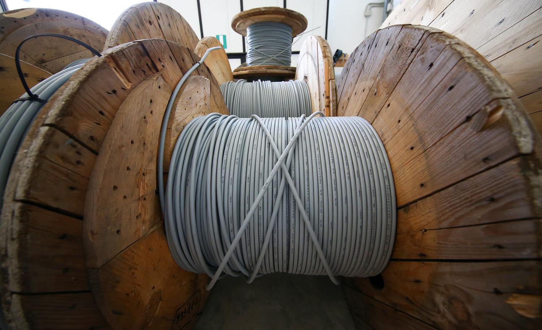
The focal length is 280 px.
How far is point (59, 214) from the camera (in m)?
0.48
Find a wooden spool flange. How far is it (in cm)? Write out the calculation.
Position in the image: (318, 74)
Opposite edges: (310, 36), (327, 115)
Apparent span = √((327 - 310)² + (115 - 36)²) = 81 px
Actual span ≈ 37.2 cm
Distance = focal length · actual span / apparent span = 280 · 37.2 / 81 = 128.6 cm
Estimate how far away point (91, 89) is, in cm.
52.4
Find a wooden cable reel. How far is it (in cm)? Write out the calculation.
Position in the image: (267, 17)
Opposite edges: (257, 79), (274, 7)
Apparent span = √((274 - 257)² + (79 - 7)²) = 74 px
Actual span ≈ 50.7 cm
Distance = focal length · actual span / apparent span = 280 · 50.7 / 74 = 191.8 cm
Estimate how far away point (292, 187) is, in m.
0.66
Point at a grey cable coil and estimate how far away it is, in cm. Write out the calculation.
Position in the image: (302, 218)
Opposite edges: (166, 193), (395, 201)
Apparent span = √((395 - 166)² + (201 - 193)²) = 229 px
Actual span ≈ 56.5 cm
Distance = focal length · actual span / apparent span = 280 · 56.5 / 229 = 69.1 cm
